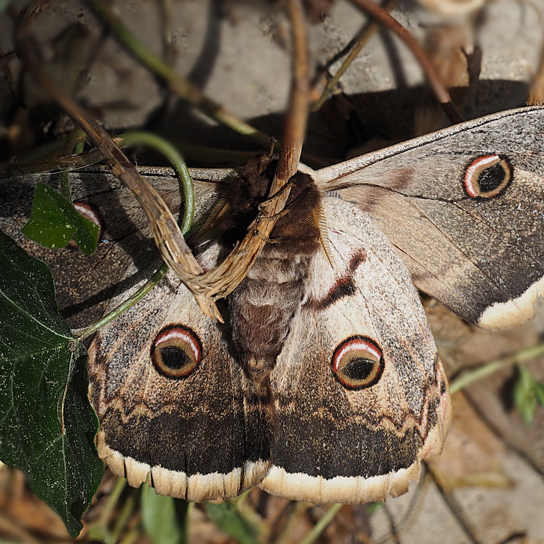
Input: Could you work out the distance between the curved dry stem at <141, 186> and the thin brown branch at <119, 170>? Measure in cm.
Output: Approximately 0.5 centimetres.
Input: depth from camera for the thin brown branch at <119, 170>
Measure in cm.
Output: Approximately 12.5 centimetres.
